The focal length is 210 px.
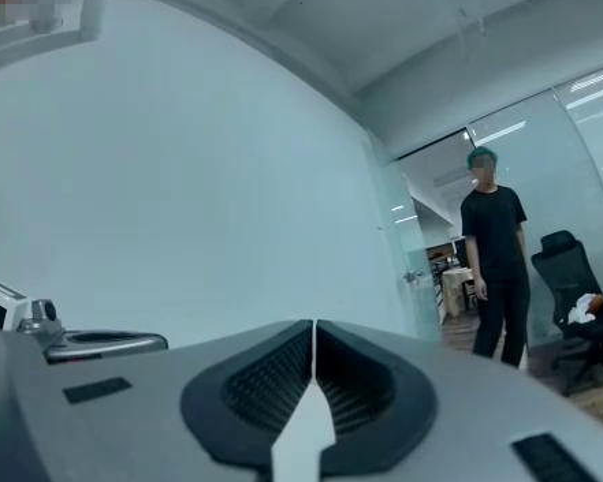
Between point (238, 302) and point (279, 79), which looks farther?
point (279, 79)

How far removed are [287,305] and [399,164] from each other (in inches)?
82.16

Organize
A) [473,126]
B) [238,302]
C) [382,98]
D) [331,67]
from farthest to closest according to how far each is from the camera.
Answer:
1. [382,98]
2. [331,67]
3. [473,126]
4. [238,302]

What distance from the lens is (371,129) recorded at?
2278 mm

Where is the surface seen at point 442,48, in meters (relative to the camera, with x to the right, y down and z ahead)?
(1.624, -2.221, 1.478)

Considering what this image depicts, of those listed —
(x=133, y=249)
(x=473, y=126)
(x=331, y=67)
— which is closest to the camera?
(x=133, y=249)

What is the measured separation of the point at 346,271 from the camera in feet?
3.441

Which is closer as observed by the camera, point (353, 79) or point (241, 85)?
point (241, 85)

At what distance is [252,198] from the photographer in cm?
75.3

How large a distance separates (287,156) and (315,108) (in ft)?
2.076

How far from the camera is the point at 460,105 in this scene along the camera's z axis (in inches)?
59.83

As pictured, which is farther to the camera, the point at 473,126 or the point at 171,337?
the point at 473,126

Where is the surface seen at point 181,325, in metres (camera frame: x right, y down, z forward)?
(-0.318, 0.228, 0.495)

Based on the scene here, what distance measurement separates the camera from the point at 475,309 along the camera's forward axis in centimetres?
256.6

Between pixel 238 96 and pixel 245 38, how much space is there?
3.297ft

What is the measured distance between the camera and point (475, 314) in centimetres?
237.3

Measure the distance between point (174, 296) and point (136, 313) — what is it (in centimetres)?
10.6

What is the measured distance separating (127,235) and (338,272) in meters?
0.848

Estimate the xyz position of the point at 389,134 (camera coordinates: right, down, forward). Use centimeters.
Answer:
(103.5, -125.9, 212.2)

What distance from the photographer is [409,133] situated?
1.949m

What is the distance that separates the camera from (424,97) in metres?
1.766

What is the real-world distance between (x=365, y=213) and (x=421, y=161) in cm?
322.7

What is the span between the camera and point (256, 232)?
73.3 cm
